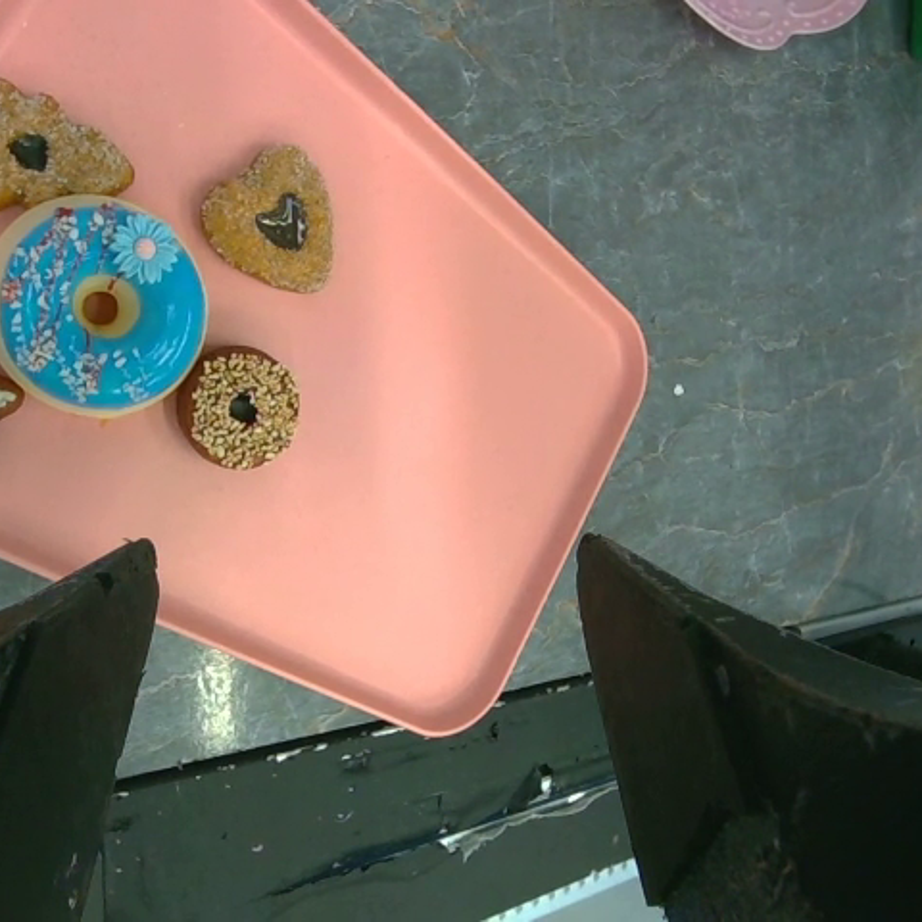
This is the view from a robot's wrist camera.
<question>If air were blown at the blue iced donut located at (91, 292) from the photo's middle outward, which way would the blue iced donut located at (91, 292) be pushed, right or left?</question>
<answer>left</answer>
<question>If the brown cookie located at (267, 219) were pushed a little toward the right edge of the frame, would it get farther from the centre?</question>
<answer>no</answer>
<question>If I push the blue iced donut located at (91, 292) from its left side, will it move away from the centre or toward the centre of the photo?</question>
<answer>toward the centre</answer>
<question>To bring the sesame donut located at (237, 404) within the gripper's grasp, should the gripper travel toward the camera image's left side?</question>
<answer>yes</answer>
<question>To get farther from the sesame donut located at (237, 404), which way should the gripper slide sideways in the camera's view, right or left?</question>
<answer>right</answer>
